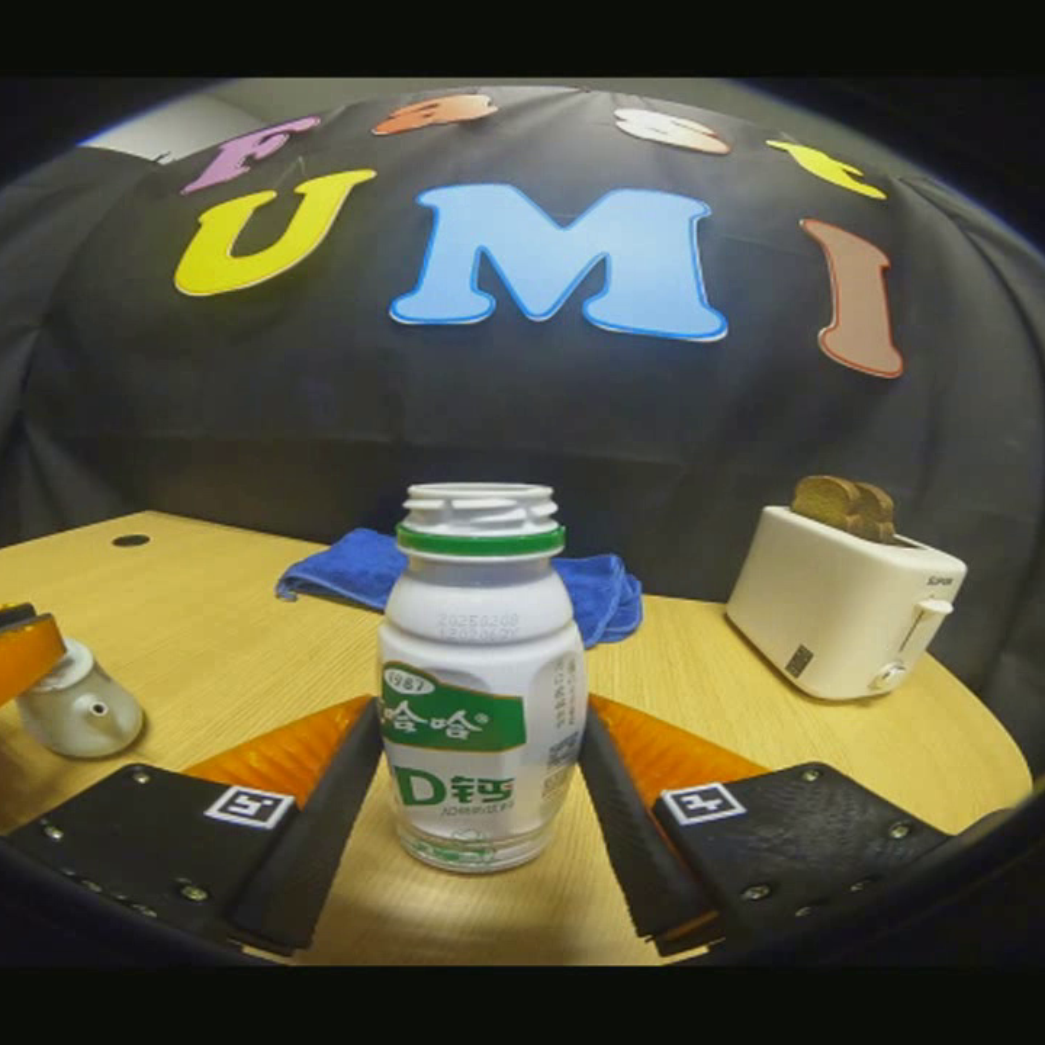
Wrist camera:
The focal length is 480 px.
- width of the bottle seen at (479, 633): 2.1 inches
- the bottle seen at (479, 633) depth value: 4.3 inches
